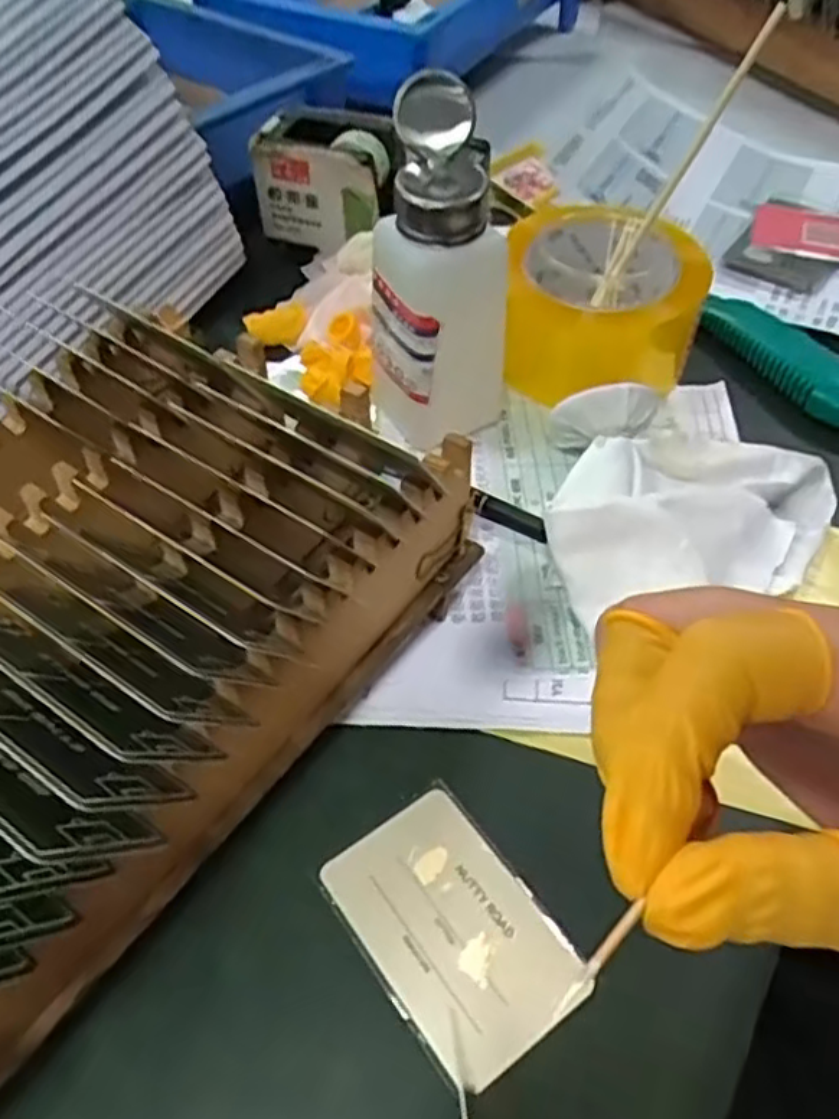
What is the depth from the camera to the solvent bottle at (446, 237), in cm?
39.1
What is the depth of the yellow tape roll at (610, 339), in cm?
46.4
